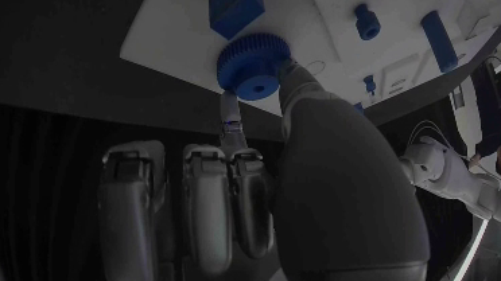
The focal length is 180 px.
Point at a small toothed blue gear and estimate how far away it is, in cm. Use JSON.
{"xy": [248, 67], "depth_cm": 11.7}
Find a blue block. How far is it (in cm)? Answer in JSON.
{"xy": [237, 0], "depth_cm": 6.0}
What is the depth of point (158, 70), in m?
0.114
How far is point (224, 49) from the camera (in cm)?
11.7
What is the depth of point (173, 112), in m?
0.186
